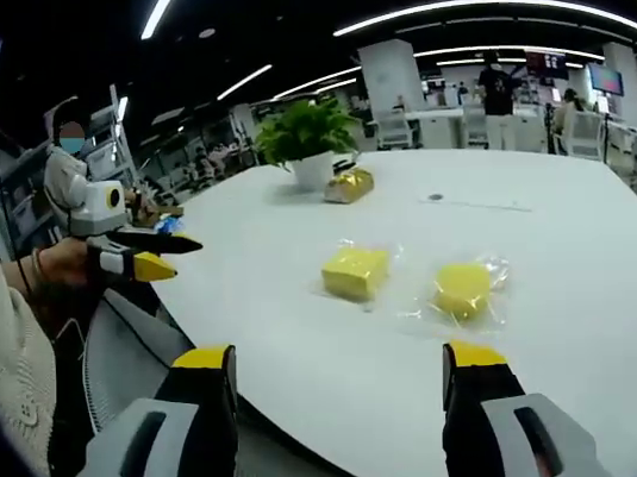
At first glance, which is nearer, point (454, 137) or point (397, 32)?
point (454, 137)

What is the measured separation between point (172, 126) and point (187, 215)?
16.480 ft

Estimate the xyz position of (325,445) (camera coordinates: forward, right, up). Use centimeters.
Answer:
(18.7, 0.2, -20.6)

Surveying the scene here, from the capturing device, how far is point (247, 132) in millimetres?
5459

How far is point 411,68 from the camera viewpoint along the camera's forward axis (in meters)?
4.154

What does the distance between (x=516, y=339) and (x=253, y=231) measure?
691 millimetres

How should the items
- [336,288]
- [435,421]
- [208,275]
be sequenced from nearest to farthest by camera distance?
[435,421], [336,288], [208,275]

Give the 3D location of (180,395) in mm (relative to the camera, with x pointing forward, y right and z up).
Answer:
(65, -49, -54)

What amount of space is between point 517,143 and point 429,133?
116.1 cm

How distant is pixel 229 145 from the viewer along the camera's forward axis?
5.268m

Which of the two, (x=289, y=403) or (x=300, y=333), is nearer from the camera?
(x=289, y=403)

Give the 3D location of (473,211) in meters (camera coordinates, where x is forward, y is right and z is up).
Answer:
(0.485, 0.345, 0.062)

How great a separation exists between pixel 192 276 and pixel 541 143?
3.556 metres

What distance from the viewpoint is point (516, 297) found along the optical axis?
25.9 cm

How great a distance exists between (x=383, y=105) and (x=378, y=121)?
70.33 inches

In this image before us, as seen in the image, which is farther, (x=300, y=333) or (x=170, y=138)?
(x=170, y=138)

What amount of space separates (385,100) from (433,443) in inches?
218.56

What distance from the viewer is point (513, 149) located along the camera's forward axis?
2.054 m

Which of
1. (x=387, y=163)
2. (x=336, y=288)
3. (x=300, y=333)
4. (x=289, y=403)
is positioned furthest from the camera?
(x=387, y=163)

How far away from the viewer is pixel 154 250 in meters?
0.295

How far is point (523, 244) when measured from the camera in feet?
1.111

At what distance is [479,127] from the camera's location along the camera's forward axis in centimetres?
236.1

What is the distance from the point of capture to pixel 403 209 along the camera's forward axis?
0.585 metres
